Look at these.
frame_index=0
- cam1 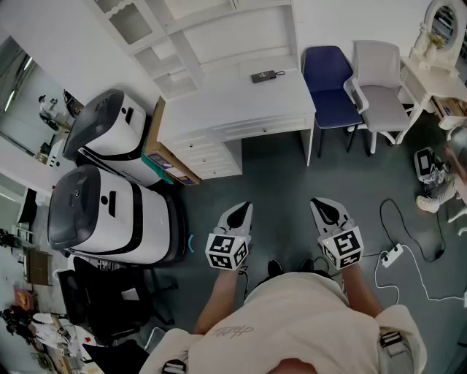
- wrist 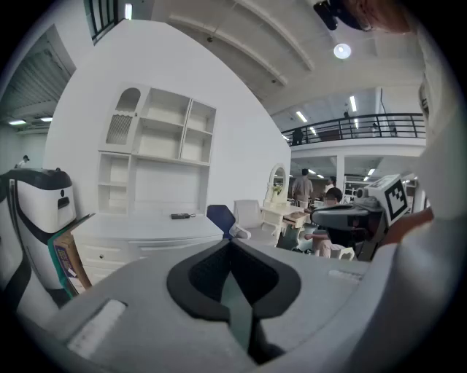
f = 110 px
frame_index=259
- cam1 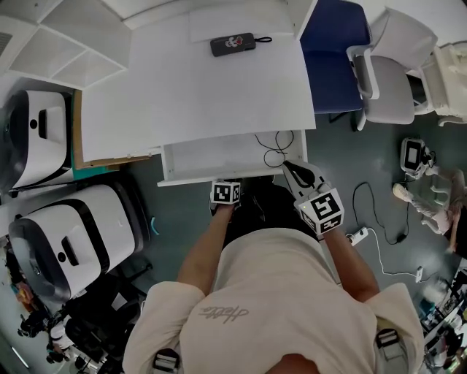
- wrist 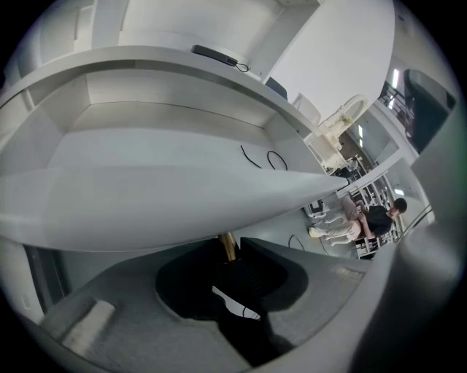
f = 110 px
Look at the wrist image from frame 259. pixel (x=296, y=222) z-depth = 4 feet
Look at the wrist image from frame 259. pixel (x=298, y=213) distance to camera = 4 feet
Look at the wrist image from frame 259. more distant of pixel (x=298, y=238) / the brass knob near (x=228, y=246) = pixel (x=298, y=238)
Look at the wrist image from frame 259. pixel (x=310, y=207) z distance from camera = 4 feet
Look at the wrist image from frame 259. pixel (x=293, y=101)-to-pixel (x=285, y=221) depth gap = 1 foot
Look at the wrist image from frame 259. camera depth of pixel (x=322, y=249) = 4 feet
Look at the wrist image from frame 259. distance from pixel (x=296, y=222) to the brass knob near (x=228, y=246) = 4 feet
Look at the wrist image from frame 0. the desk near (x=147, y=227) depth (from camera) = 2 feet
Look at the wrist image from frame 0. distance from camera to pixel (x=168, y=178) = 4 feet
